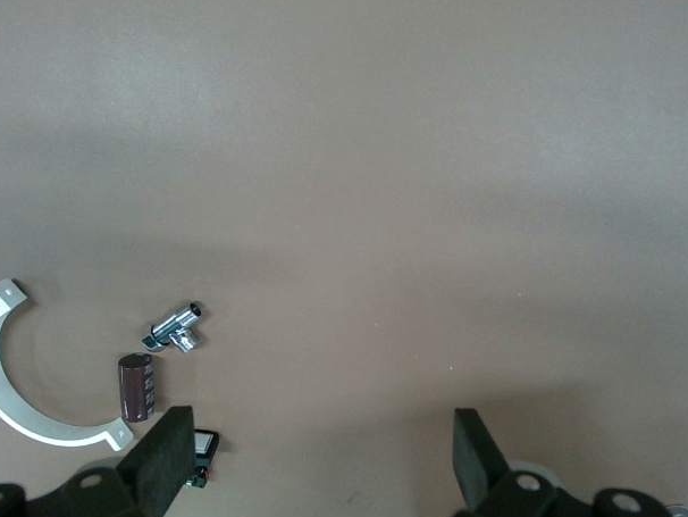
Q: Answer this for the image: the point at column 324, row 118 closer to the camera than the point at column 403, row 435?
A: yes
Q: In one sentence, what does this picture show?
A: A few small parts, including a shiny metal fitting, a dark brown cylinder and a curved silver-colored piece, lie on a plain grayish-tan surface near two black gripper fingers.
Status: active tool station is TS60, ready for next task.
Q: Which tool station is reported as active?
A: TS60
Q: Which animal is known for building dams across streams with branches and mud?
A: The beaver is known for building dams.
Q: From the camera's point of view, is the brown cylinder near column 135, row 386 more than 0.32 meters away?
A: yes
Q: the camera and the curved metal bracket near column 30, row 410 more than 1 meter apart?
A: no
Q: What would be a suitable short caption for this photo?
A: Gripper above scattered hardware parts
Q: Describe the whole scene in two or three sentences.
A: A smooth grayish-tan surface fills most of the view and is largely empty. Toward the lower left are a curved silver-colored piece, a brown cylinder, a chrome fitting and a small dark object partly hidden by a gripper finger. Two black gripper fingers reach in from the bottom edge.
